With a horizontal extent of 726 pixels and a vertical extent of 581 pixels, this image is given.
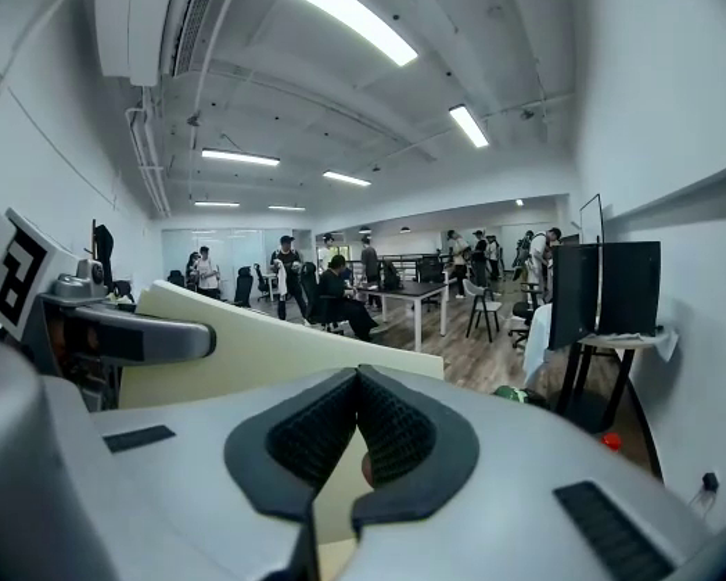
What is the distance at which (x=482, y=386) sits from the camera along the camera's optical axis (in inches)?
67.54

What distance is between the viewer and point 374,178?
5.37m

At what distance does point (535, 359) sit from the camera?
3.846 ft

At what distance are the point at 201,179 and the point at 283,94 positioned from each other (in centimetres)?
373.3

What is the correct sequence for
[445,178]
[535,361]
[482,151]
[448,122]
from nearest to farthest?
[535,361] → [448,122] → [482,151] → [445,178]

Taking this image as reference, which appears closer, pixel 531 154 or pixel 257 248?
pixel 531 154

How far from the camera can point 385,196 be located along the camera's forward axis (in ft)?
17.41

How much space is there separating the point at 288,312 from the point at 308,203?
3.33 m

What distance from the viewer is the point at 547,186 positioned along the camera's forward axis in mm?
2774

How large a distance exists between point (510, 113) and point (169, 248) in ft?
26.10

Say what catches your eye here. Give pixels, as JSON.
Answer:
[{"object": "cream sheet", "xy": [245, 355]}]

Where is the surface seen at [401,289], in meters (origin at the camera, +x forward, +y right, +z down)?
(2.705, 0.494, -0.014)

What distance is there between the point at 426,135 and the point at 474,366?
12.737 ft

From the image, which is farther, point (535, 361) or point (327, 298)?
point (327, 298)

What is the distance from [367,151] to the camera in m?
4.07

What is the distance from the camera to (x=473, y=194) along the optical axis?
3.84 metres

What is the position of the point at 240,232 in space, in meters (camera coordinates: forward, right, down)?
(5.120, -3.394, -1.537)

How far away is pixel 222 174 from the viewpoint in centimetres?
427.6
